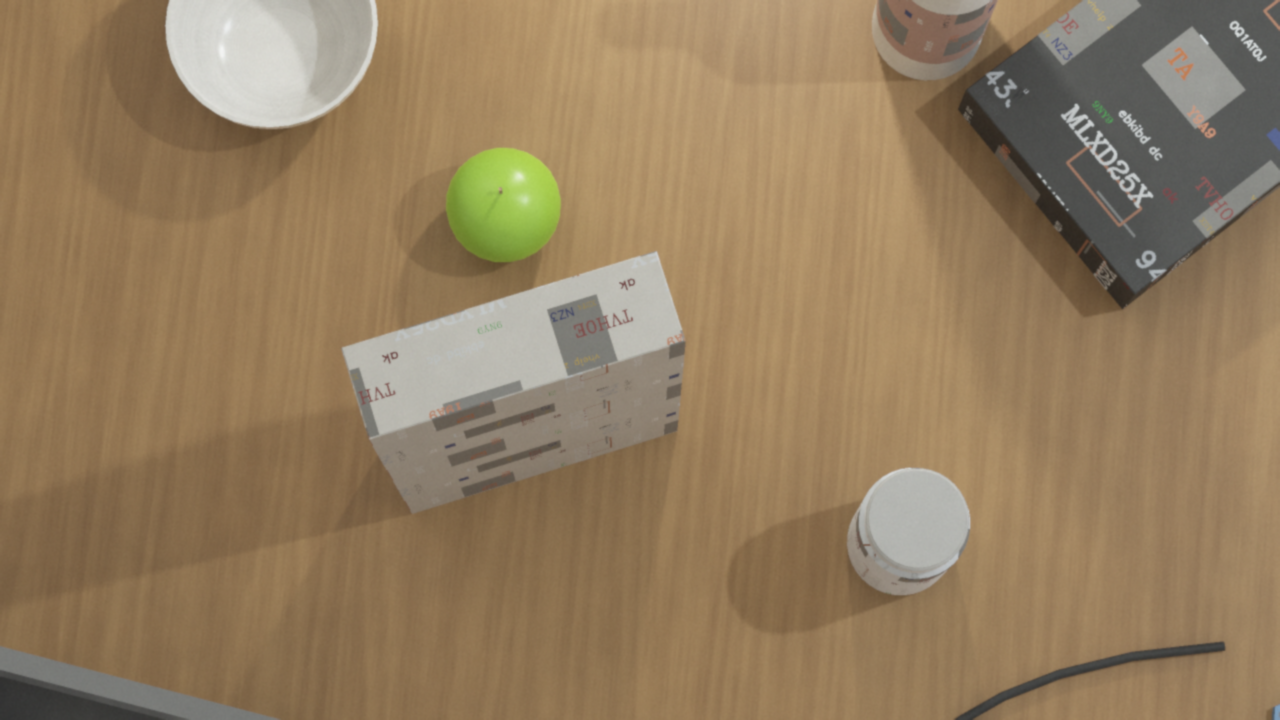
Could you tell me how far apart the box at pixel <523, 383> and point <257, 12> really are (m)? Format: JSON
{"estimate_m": 0.49}
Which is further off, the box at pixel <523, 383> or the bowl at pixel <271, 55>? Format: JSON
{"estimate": "bowl"}
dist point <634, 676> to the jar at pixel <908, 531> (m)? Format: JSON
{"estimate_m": 0.23}
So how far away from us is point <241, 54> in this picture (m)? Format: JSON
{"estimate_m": 1.98}
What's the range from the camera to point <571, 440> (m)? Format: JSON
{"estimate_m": 1.83}
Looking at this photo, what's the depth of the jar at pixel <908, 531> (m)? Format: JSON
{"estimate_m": 1.79}
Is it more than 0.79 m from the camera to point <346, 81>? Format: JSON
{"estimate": true}
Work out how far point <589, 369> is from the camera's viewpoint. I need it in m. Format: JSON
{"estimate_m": 1.62}
